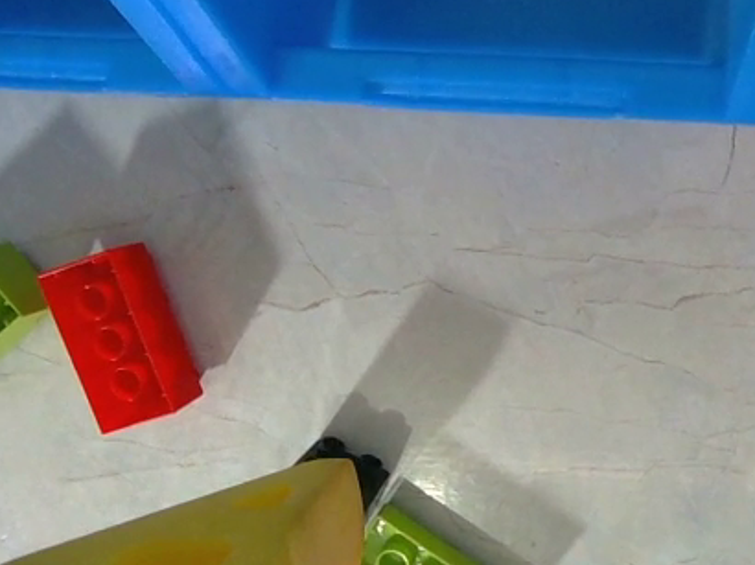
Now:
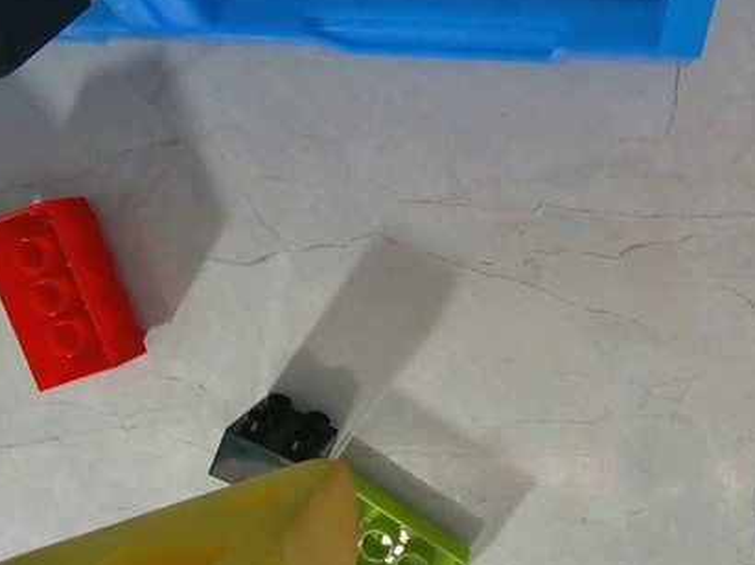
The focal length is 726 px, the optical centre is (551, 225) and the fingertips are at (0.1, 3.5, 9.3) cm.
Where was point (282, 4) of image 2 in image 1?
[340, 69]
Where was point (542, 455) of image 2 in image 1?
[592, 502]
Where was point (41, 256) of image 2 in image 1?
[103, 303]
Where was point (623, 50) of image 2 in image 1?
[686, 113]
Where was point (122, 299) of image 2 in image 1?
[179, 341]
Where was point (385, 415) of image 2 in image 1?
[437, 459]
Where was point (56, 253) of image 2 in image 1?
[117, 300]
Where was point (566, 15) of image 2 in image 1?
[628, 79]
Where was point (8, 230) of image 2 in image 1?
[71, 278]
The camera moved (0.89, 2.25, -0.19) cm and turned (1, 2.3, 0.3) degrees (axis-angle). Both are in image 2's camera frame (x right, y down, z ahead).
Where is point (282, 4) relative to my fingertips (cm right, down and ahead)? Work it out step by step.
In image 1: (340, 69)
Lens distortion: small
Corrected for the turn = (340, 69) rotated by (-1, -2.3, -0.3) degrees = (308, 82)
Shift in y = 82 - 4 = 78 px
Pixels from centre = 82 - 225 = -143 px
Depth = (focal length · move down - pixels from centre · move ahead) / shift = (726 · 2.25 - (-143) · (-0.19)) / 78 = (1633.5 - 27.17) / 78 = 1606.33 / 78 = 20.6 cm
Right of the camera = (x - centre x) · depth / focal length = (282 - 551) · 20.6 / 726 = -7.6 cm
Down from the camera = (y - centre y) · depth / focal length = (4 - 225) · 20.6 / 726 = -6.3 cm
From the fingertips = (right, down, depth) - fingertips = (-7.6, -6.3, 20.6) - (0.1, 3.5, 9.3) = (-7.7, -9.8, 11.3) cm
Would closing now pinch that exact spot? no
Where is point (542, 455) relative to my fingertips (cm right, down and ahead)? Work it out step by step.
In image 1: (592, 502)
Lens distortion: small
Corrected for the turn = (592, 502) rotated by (-1, -2.3, -0.3) degrees = (564, 516)
Shift in y = 516 - 455 = 61 px
Pixels from centre = 516 - 225 = 291 px
Depth = (focal length · move down - pixels from centre · move ahead) / shift = (726 · 2.25 - 291 · (-0.19)) / 61 = (1633.5 - (-55.29)) / 61 = 1688.79 / 61 = 27.7 cm
Right of the camera = (x - centre x) · depth / focal length = (542 - 551) · 27.7 / 726 = -0.3 cm
Down from the camera = (y - centre y) · depth / focal length = (455 - 225) · 27.7 / 726 = 8.8 cm
From the fingertips = (right, down, depth) - fingertips = (-0.3, 8.8, 27.7) - (0.1, 3.5, 9.3) = (-0.4, 5.3, 18.4) cm
Would closing now pinch that exact spot? no
